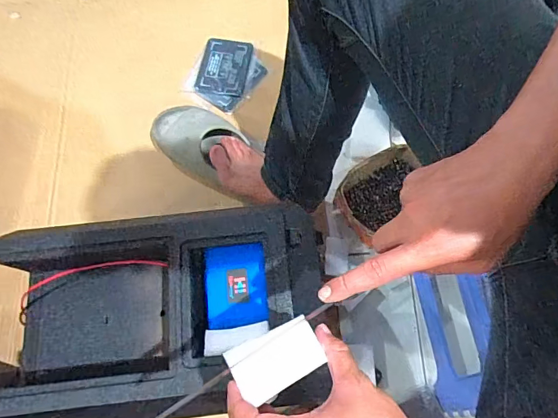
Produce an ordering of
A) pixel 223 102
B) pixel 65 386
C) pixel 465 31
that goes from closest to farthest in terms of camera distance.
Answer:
pixel 465 31, pixel 65 386, pixel 223 102

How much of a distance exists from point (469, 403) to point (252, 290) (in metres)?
0.392

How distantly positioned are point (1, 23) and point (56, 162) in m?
0.408

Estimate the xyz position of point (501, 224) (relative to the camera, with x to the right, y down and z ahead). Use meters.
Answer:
(0.152, 0.011, 0.278)

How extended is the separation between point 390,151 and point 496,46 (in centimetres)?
39.9

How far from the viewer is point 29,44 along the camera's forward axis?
100.3 centimetres

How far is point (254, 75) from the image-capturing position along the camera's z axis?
937 millimetres

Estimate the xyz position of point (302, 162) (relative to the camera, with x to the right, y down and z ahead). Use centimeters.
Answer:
(3.8, -7.4, 66.6)

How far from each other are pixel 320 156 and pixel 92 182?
1.580 ft

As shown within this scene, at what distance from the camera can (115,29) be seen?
3.262 feet

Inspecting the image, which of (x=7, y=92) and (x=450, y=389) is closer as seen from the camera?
(x=450, y=389)

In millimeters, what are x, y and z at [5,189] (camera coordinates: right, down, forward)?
(-535, -38, 871)

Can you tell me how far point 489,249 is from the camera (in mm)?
280

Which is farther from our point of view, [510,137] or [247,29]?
[247,29]

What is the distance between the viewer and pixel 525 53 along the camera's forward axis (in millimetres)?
404

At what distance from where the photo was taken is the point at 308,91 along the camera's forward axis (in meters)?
0.573

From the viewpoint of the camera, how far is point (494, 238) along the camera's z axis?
0.279 metres

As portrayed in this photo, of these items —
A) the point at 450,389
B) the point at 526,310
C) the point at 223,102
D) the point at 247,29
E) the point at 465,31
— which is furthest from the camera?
the point at 247,29

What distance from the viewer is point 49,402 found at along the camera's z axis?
0.455 m

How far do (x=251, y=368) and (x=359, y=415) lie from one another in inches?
3.56

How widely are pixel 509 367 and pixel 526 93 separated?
0.236m

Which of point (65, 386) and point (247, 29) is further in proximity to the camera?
point (247, 29)

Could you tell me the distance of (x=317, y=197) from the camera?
2.359 feet
